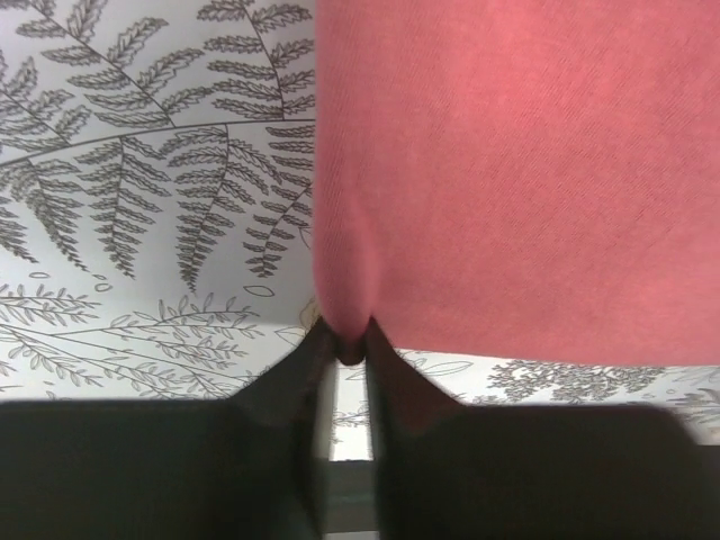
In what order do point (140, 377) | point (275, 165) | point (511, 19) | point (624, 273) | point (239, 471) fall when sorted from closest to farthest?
point (239, 471)
point (511, 19)
point (275, 165)
point (624, 273)
point (140, 377)

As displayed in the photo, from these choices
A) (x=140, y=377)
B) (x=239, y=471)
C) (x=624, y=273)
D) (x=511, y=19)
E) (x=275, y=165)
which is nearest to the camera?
(x=239, y=471)

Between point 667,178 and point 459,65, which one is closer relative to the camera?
point 459,65

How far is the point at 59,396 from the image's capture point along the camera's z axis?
0.558ft

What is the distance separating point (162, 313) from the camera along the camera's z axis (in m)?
0.142

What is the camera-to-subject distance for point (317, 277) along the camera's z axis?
131 millimetres

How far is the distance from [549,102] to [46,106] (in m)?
0.110

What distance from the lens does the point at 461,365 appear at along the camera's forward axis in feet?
0.579

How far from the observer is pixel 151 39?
0.086 m

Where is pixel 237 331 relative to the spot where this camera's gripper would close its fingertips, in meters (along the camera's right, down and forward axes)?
(-0.037, 0.001, 0.001)

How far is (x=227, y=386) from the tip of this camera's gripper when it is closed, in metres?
0.060

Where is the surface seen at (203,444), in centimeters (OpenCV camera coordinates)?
(-1.1, 1.3, 3.2)

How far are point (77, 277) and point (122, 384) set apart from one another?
58 mm

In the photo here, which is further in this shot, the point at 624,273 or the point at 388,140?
the point at 624,273

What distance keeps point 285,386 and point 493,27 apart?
0.269 ft

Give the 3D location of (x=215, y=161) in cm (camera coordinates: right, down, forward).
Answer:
(-3.3, -2.7, 10.6)

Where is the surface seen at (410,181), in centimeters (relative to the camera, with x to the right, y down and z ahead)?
(1.5, -2.3, 11.1)

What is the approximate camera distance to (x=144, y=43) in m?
0.086

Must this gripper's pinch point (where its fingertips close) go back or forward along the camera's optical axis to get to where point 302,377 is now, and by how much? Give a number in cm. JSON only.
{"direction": "back", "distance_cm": 5.8}

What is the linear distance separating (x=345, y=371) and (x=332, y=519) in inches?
7.04

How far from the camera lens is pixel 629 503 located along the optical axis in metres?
0.029

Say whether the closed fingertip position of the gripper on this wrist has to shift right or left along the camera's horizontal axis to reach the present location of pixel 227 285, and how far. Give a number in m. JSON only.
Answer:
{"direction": "left", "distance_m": 0.036}

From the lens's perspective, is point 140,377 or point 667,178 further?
point 140,377

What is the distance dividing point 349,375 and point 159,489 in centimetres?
14.8

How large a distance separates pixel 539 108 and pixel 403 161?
3.3cm

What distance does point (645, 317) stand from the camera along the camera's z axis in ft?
0.494

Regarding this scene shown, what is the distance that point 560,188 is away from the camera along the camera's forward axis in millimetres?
113
